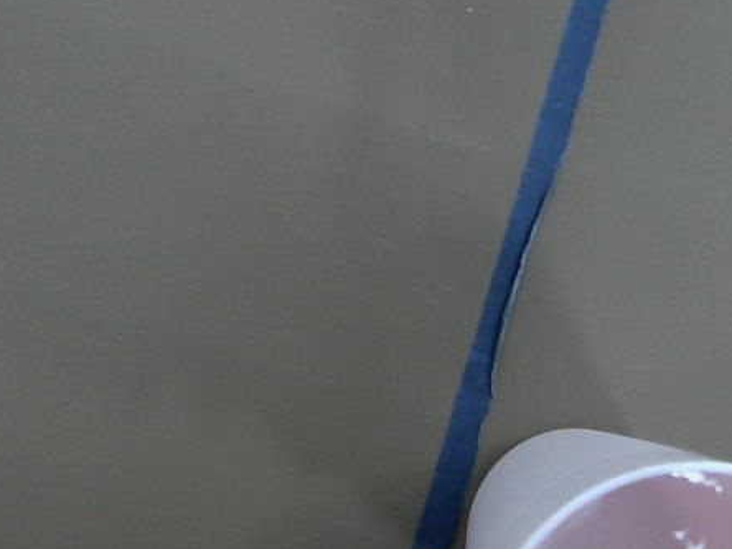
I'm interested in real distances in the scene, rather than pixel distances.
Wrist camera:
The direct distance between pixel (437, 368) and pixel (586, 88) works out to 89 mm.
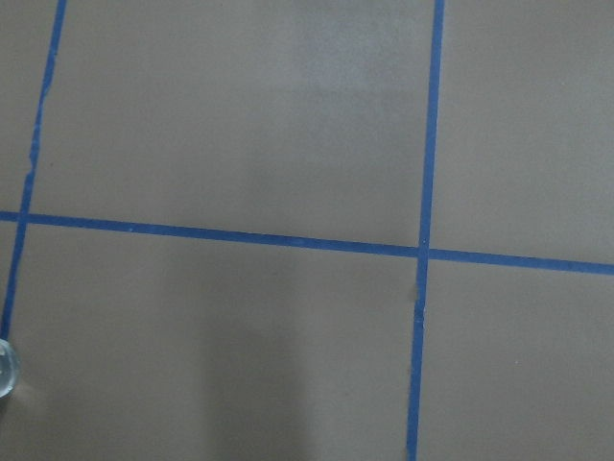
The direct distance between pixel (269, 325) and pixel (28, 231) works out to 262 mm.
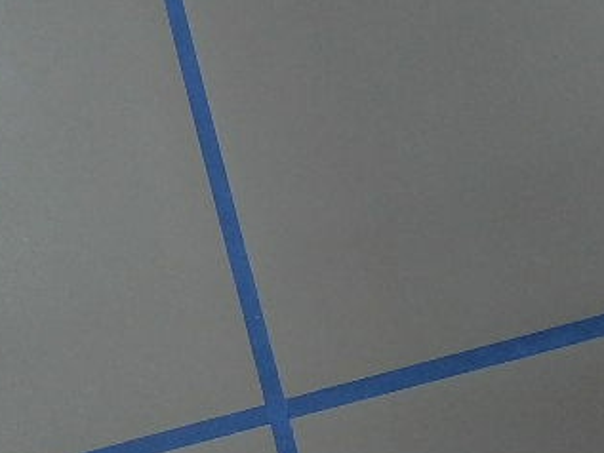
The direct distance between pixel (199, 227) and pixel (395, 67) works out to 129 mm.
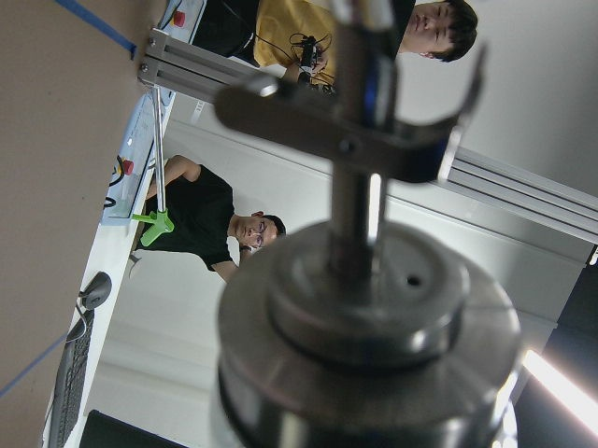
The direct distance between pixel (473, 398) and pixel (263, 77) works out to 99 mm.
